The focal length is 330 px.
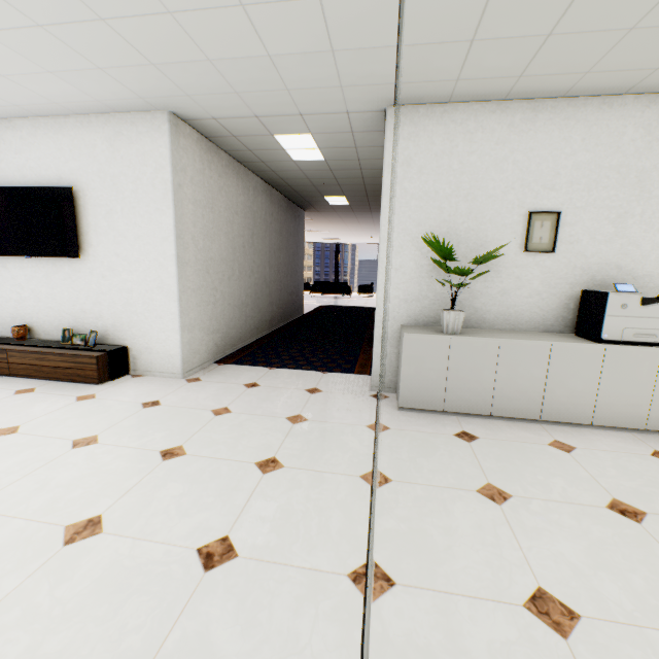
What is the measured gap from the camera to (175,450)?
2.49 metres

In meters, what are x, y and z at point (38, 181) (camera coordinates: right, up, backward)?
(-3.47, 1.76, -3.94)

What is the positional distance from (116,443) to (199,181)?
3.19 metres

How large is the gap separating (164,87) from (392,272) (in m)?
2.81

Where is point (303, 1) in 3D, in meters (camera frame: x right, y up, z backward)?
(-0.16, 2.03, -2.04)

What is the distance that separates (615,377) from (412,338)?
1787mm

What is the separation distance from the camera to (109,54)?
2605 mm

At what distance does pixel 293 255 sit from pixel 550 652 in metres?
8.26

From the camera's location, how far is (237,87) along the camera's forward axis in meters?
3.03

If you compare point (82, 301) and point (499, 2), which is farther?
point (82, 301)

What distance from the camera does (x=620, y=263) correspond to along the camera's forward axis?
321 cm

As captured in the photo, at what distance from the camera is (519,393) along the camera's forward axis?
308cm

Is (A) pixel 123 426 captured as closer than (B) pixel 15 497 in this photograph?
No

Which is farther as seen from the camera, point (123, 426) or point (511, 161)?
point (511, 161)

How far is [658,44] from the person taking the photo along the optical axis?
232cm

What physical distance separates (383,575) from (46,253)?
16.0 ft

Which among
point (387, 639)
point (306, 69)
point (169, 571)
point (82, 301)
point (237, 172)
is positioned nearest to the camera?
point (387, 639)

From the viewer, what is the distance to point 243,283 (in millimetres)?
5660

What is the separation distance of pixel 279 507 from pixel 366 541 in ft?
1.76

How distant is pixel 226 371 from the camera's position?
441 centimetres

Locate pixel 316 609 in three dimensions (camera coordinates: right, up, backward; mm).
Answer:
(-53, -1154, -1360)

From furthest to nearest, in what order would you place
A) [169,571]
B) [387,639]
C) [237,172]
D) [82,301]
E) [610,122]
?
[237,172]
[82,301]
[610,122]
[169,571]
[387,639]

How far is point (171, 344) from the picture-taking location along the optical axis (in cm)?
402
